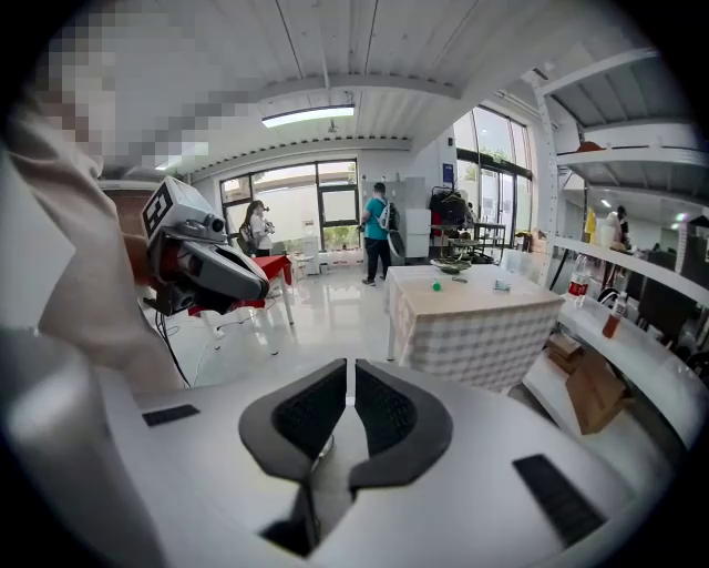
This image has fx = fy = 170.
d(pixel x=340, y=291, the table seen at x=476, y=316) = 7.5 ft
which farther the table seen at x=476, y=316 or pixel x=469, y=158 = pixel x=469, y=158
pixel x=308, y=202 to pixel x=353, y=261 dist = 5.9 ft
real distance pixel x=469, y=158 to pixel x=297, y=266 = 17.1 ft
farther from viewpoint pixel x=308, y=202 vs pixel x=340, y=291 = pixel x=308, y=202
